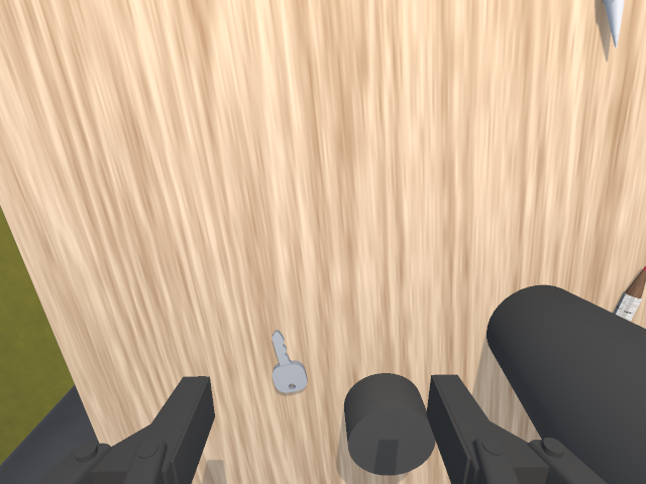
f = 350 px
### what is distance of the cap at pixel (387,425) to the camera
Its depth is about 17.9 centimetres.

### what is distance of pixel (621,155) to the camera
Its depth is about 16.4 centimetres.

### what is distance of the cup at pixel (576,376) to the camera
Its depth is about 12.7 centimetres.

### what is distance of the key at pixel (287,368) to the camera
Its depth is about 19.4 centimetres.

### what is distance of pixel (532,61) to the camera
Its depth is about 15.0 centimetres.

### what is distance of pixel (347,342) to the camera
Its depth is about 19.4 centimetres.

